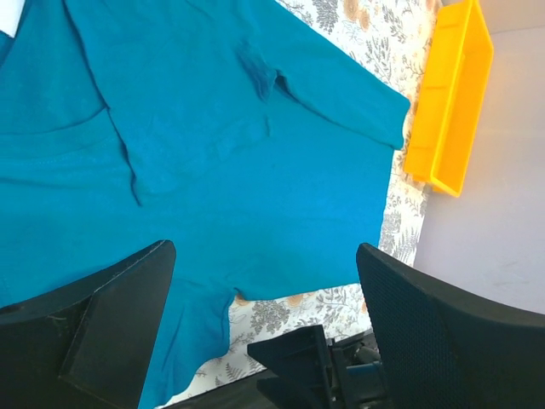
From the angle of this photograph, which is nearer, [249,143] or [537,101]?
[249,143]

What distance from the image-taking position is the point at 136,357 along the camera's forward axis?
0.109 meters

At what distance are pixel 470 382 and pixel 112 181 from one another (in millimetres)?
264

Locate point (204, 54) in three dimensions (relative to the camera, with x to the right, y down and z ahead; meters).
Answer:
(-0.056, -0.139, 0.303)

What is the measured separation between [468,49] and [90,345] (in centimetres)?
99.3

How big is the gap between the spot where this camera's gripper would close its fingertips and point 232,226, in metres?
0.223

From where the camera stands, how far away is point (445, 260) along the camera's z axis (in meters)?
0.831

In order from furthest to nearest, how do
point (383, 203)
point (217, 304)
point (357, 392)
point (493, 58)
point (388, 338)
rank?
1. point (493, 58)
2. point (383, 203)
3. point (217, 304)
4. point (357, 392)
5. point (388, 338)

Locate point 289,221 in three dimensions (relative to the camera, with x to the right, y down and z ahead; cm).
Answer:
(3.1, 1.8, 44.0)

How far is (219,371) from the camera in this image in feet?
1.313

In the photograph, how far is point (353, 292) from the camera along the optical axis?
626 mm

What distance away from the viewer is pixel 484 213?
2.583 ft

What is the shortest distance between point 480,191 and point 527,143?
0.139 meters

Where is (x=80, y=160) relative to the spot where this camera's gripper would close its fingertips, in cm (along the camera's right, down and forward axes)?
(-13.5, -5.3, 9.5)

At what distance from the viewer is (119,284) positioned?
9.7cm

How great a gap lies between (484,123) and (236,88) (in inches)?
29.17

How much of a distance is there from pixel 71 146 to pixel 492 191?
0.868m

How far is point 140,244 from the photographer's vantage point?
0.968 feet

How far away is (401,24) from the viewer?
0.573 m

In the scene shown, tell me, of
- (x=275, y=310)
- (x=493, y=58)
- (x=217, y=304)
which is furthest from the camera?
(x=493, y=58)

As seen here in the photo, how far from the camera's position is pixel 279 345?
0.354 metres

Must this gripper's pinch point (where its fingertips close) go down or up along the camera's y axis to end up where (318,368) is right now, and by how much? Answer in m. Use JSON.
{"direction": "down", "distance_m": 0.139}

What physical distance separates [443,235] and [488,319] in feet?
2.863

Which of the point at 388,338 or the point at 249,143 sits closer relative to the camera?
the point at 388,338

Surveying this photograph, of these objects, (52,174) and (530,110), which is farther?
(530,110)

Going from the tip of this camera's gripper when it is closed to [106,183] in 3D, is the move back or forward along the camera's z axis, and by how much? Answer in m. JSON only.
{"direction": "forward", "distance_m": 0.113}

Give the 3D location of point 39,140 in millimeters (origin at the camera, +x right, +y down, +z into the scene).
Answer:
(-153, -46, 223)
